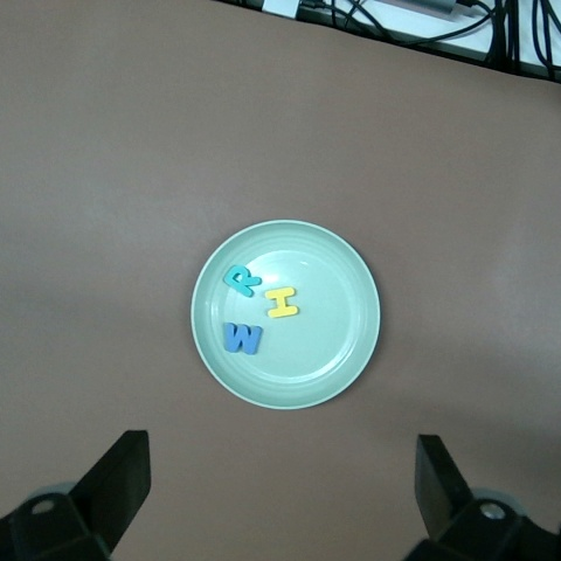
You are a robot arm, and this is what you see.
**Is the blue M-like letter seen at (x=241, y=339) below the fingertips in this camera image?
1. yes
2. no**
2

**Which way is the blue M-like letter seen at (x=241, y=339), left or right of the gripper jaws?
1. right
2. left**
2

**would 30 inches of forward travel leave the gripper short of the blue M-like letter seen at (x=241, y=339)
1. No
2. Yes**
1

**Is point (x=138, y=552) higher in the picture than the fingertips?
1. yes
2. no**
2

